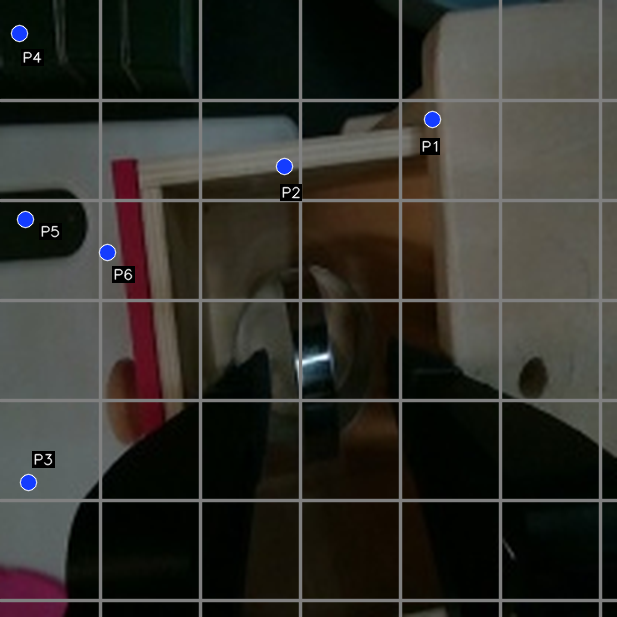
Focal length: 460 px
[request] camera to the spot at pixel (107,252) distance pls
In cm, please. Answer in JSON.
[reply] {"estimate_cm": 20.6}
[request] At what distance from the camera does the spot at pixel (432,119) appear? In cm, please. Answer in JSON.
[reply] {"estimate_cm": 12.5}
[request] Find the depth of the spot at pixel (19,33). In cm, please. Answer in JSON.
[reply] {"estimate_cm": 16.1}
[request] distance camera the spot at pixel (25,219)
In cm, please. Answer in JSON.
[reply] {"estimate_cm": 19.9}
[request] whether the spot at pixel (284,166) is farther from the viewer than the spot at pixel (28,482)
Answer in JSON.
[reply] {"estimate": false}
